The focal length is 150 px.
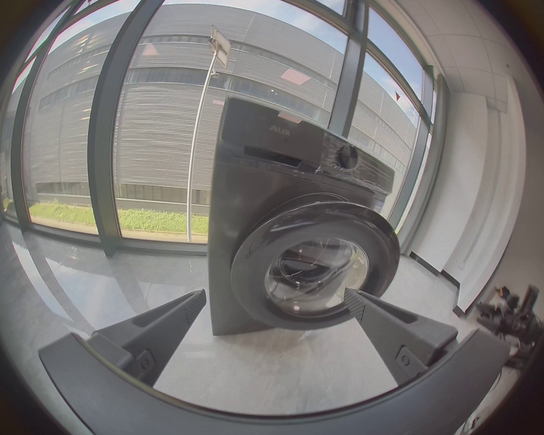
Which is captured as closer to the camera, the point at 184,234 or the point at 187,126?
the point at 187,126

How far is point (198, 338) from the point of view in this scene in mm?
477

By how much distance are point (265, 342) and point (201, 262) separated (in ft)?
2.086

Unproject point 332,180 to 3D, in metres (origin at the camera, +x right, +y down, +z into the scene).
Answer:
(0.167, -0.097, 0.374)

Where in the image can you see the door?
[314, 265]

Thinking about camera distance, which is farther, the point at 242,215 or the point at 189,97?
the point at 189,97

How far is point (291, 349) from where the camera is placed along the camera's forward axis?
1.722 feet

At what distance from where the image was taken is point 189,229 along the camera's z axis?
0.969m

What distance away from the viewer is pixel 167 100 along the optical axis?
0.600 m

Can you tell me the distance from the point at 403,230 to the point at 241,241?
2.343 metres

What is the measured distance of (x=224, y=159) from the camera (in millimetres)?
281

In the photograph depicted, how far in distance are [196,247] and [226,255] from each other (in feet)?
2.422

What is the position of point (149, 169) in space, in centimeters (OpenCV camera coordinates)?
(-76.1, -29.4, 73.2)

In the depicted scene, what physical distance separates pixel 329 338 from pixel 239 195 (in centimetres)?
82.3

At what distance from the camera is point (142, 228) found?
2.816 feet

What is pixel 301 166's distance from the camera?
33.0 centimetres

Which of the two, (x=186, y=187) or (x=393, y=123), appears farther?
(x=393, y=123)

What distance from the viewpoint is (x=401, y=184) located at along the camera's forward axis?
5.018 feet
